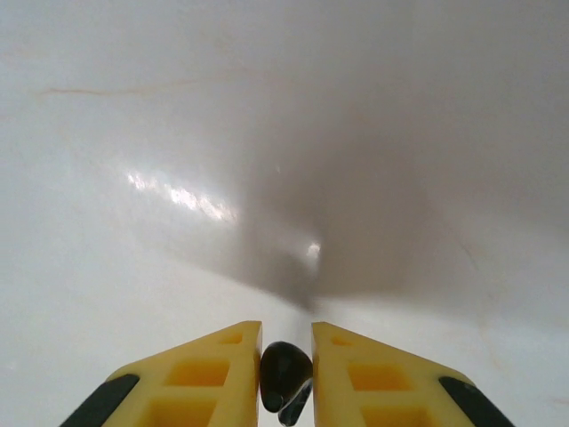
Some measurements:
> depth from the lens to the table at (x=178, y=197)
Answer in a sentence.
In camera coordinates, the table at (x=178, y=197) has a depth of 9.5 cm.
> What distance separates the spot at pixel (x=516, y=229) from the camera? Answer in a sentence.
From where the picture was taken, the spot at pixel (x=516, y=229) is about 8.6 cm away.
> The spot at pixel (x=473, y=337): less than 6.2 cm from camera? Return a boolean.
False
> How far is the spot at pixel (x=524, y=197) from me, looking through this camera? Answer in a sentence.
The range from the camera to the spot at pixel (x=524, y=197) is 8.2 cm.
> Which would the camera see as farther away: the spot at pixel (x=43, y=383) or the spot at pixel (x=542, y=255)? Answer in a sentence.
Between the spot at pixel (x=43, y=383) and the spot at pixel (x=542, y=255), the more distant from the lens is the spot at pixel (x=43, y=383).
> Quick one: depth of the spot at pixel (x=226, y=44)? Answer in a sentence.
The camera is separated from the spot at pixel (x=226, y=44) by 7.6 cm.
